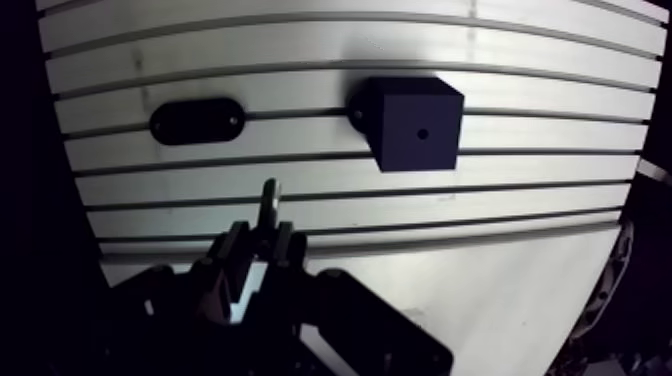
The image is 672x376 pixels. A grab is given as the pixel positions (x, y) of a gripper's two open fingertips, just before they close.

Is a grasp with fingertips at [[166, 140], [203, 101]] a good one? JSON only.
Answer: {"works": false, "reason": "slips"}

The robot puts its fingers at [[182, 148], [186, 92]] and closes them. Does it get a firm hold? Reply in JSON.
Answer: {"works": true}

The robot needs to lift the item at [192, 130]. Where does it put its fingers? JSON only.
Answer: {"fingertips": [[190, 82], [201, 157]]}

